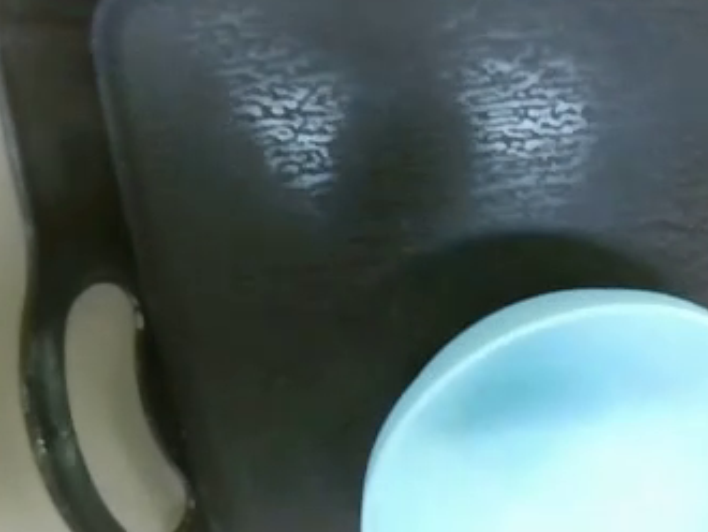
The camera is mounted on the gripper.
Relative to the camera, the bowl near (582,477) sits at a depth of 19 cm.
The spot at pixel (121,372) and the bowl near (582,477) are 13 cm apart.
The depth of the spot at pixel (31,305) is 20 cm.
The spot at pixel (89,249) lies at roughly 20 cm from the camera.
